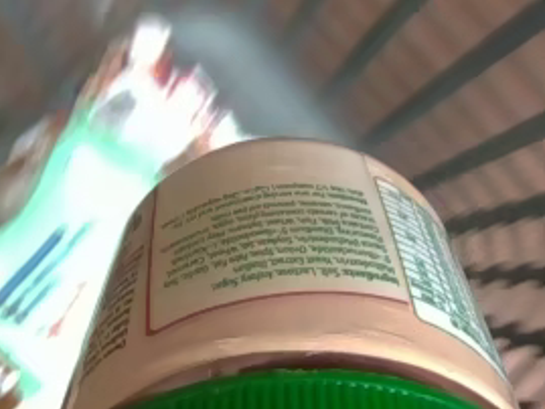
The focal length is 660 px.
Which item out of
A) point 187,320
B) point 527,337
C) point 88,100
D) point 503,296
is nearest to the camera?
point 187,320

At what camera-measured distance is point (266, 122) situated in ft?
1.25

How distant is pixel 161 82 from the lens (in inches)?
13.75

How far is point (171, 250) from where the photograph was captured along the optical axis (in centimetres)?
9.6

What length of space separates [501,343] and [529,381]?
37 mm

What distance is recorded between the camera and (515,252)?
0.30 metres

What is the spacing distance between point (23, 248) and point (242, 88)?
0.500 feet

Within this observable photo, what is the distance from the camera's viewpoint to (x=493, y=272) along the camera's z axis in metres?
0.32

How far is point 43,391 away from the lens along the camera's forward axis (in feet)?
1.03

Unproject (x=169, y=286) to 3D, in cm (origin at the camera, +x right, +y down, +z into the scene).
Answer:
(-1.4, 1.1, 8.8)

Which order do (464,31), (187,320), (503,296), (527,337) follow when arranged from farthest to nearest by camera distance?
1. (503,296)
2. (527,337)
3. (464,31)
4. (187,320)

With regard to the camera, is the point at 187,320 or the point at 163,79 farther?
the point at 163,79

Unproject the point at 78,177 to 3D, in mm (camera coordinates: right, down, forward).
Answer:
(-89, -12, 306)

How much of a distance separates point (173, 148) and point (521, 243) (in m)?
0.17

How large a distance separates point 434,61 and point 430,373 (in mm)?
222

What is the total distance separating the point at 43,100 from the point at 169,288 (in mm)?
294

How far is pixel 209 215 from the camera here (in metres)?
0.10

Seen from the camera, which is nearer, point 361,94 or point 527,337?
point 527,337

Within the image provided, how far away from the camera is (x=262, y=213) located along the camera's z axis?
0.312 feet

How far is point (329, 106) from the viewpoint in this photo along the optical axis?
14.84 inches

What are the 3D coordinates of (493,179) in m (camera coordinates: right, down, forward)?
(0.101, -0.011, 0.299)

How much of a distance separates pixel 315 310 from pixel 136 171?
0.25 metres

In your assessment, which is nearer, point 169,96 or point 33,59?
point 33,59
